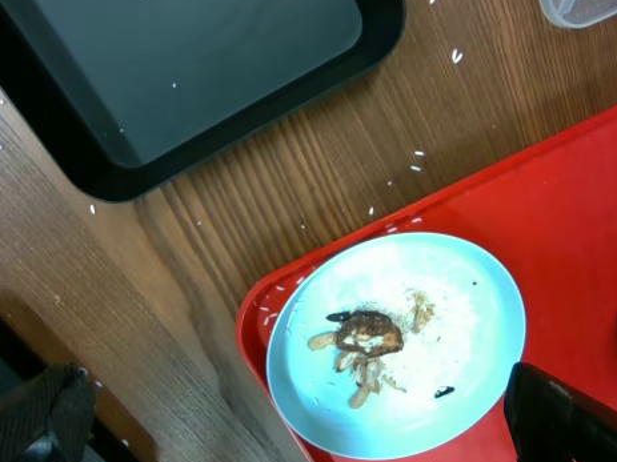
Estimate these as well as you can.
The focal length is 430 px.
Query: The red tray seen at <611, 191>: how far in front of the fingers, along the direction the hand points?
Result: 21.3 cm
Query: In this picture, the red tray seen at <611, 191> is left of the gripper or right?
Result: right
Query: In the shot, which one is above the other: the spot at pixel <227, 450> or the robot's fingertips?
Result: the robot's fingertips
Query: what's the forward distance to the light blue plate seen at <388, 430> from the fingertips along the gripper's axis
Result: 16.3 cm
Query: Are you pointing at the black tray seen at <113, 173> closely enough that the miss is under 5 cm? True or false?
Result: false
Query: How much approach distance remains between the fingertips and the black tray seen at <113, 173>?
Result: 16.6 cm
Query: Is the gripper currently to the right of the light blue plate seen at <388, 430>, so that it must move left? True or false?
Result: false
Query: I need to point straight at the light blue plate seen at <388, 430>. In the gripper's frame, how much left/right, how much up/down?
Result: 7.0 cm right, 21.4 cm down
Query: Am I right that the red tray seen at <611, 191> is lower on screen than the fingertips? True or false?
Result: false
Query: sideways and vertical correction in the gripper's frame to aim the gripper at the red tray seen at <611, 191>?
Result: 21.9 cm right, 3.4 cm down
